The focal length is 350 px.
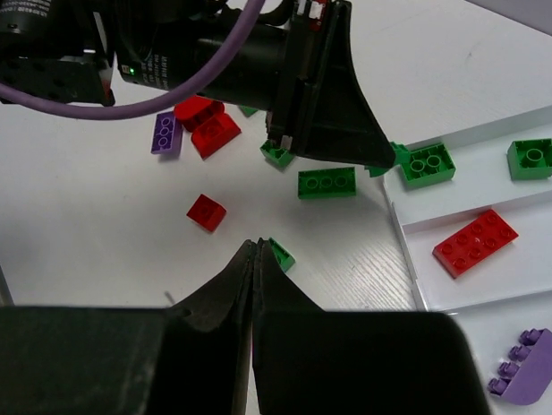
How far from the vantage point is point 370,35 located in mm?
466

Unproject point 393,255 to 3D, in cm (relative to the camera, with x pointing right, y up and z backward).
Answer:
(11.7, -4.8, -35.2)

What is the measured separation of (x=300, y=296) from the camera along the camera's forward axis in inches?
3.50

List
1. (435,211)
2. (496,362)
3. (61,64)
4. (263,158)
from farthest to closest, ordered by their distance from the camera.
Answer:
(263,158) > (435,211) > (496,362) > (61,64)

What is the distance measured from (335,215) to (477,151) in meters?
0.162

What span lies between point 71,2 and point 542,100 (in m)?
0.434

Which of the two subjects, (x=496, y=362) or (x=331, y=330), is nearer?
(x=331, y=330)

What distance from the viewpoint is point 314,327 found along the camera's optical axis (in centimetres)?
3.3

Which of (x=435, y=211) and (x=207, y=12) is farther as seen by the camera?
(x=435, y=211)

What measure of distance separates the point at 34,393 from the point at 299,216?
0.369 meters

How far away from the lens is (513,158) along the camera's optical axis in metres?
0.337

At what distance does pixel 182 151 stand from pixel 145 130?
83 mm

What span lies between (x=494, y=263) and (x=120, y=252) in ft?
1.371

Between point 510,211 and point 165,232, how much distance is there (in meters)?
0.376

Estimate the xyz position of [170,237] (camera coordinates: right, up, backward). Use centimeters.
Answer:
(-13.1, -3.7, -43.1)

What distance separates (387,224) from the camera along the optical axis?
1.197 ft

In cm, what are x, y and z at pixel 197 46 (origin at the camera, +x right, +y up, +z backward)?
(-4.9, 10.0, -21.7)

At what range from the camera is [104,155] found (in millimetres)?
519

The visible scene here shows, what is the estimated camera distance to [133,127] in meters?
0.524

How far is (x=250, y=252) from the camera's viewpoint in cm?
13.0

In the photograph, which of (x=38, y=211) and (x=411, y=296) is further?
(x=38, y=211)

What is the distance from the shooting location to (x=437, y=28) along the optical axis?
0.441m

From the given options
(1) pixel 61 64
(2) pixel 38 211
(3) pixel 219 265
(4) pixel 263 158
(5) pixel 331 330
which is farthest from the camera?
(2) pixel 38 211
